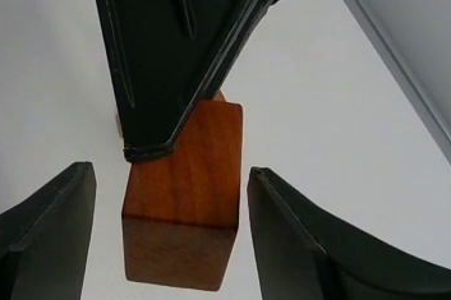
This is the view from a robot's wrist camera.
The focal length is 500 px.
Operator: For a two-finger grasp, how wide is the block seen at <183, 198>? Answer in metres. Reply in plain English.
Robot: From the image, the width of the block seen at <183, 198> is estimated at 0.029 m.
